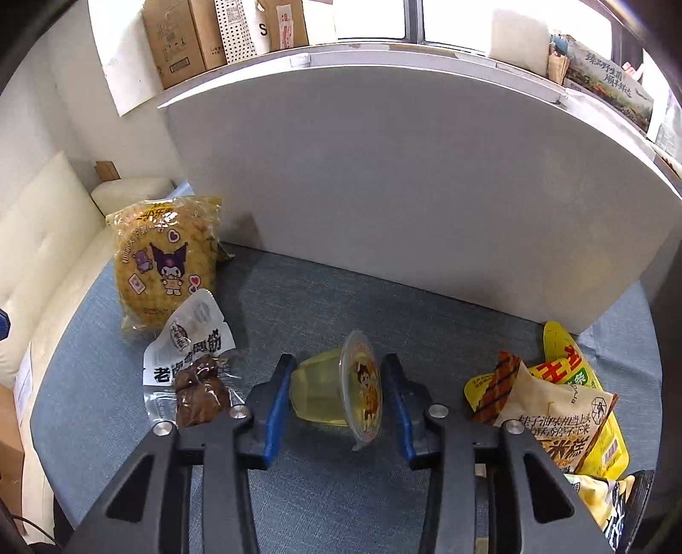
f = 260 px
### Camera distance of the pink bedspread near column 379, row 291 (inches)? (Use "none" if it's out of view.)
none

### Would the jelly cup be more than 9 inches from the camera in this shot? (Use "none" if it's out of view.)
no

